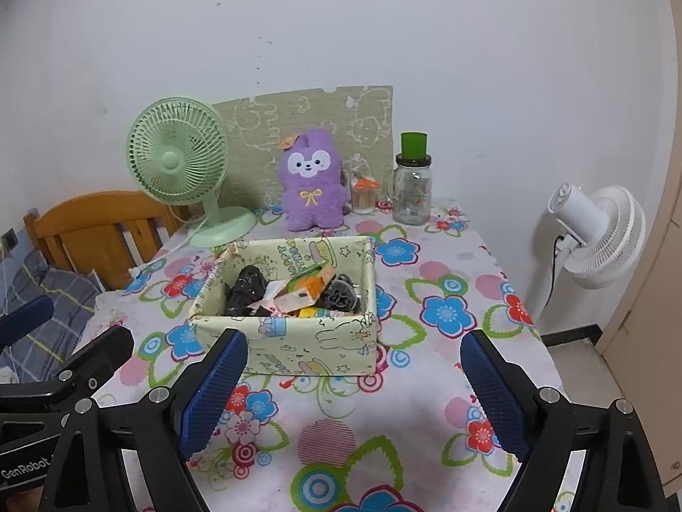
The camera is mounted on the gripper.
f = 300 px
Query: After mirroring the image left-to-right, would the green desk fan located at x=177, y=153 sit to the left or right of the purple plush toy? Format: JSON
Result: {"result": "right"}
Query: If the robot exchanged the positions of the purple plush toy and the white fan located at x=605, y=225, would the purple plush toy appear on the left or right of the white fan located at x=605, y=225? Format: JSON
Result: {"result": "right"}
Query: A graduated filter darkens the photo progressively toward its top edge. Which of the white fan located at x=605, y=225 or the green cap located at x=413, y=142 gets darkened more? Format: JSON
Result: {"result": "the green cap"}
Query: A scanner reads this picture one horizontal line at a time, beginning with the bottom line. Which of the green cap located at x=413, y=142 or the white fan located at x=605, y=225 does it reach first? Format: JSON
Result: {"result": "the white fan"}
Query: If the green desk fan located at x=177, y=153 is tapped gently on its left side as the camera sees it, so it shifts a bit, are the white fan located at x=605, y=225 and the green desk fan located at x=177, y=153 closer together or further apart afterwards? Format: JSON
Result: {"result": "closer together"}
